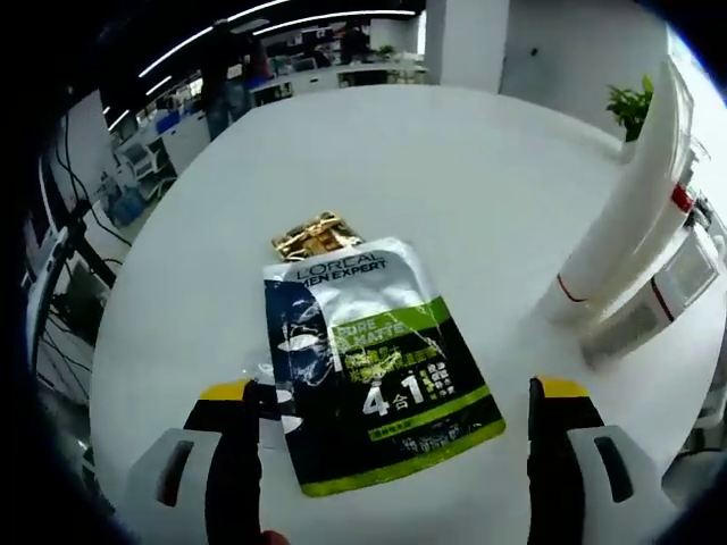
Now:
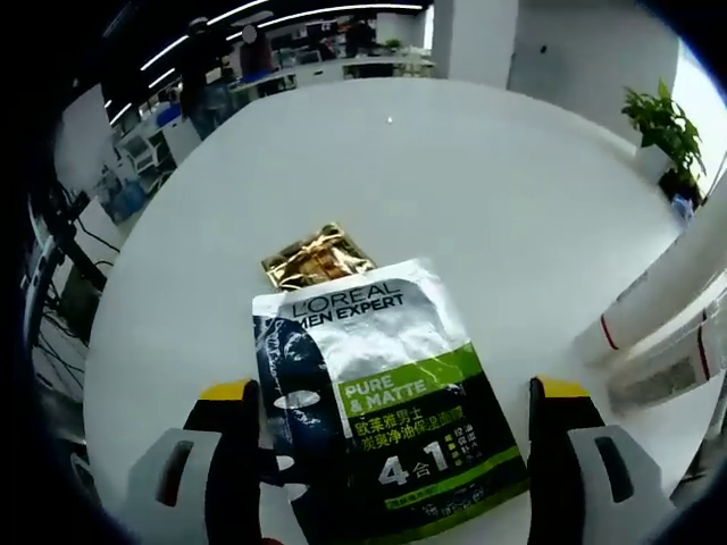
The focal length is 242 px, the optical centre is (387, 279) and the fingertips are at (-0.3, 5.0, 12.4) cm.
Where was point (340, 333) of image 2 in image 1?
[334, 289]
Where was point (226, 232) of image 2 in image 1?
[236, 220]
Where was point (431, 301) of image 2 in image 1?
[409, 266]
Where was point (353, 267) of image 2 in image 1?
[347, 242]
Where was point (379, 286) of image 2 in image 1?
[367, 255]
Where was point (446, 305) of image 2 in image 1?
[421, 269]
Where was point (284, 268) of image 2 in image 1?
[290, 245]
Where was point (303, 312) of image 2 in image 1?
[305, 275]
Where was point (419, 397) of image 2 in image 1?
[398, 337]
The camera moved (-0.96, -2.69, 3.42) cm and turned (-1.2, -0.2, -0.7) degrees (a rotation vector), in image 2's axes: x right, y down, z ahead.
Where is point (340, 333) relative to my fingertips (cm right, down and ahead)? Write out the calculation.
Match in image 1: (334, 289)
Lens distortion: small
Without the rotation = (334, 289) rotated by (1.2, 0.2, 0.7) degrees = (335, 283)
Disparity in y = 283 - 333 = -50 px
Pixels from centre = 283 - 279 = 4 px
Depth = (focal length * move down - pixels from centre * move ahead) / disparity = (242 * (-2.69) - 4 * 3.42) / (-50) = (-650.98 - 13.68) / (-50) = -664.66 / (-50) = 13.3 cm
Right of the camera = (x - centre x) * depth / focal length = (340 - 387) * 13.3 / 242 = -2.6 cm
Down from the camera = (y - centre y) * depth / focal length = (333 - 279) * 13.3 / 242 = 3.0 cm
From the fingertips = (right, down, depth) - fingertips = (-2.6, 3.0, 13.3) - (-0.3, 5.0, 12.4) = (-2.3, -2.0, 0.9) cm
Between the fingers? no
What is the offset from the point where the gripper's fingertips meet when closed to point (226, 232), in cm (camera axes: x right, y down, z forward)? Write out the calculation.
Match in image 1: (236, 220)
Lens distortion: too large to triangulate
Estimated depth: about 18.8 cm
Right of the camera: about -15.2 cm
Down from the camera: about -4.5 cm
From the fingertips = (right, down, depth) - fingertips = (-15.2, -4.5, 18.8) - (-0.3, 5.0, 12.4) = (-14.9, -9.5, 6.4) cm
Between the fingers? no
